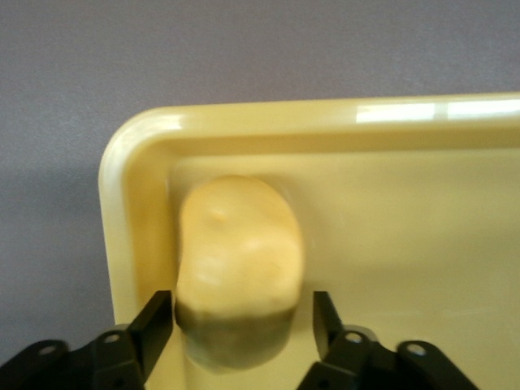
Which way the potato at column 240, row 271 moves to reach the tray at column 400, row 187, left or right in the image: right.
Considering only the image's vertical axis, the way the potato at column 240, row 271 lies from the tray at column 400, row 187 is down.
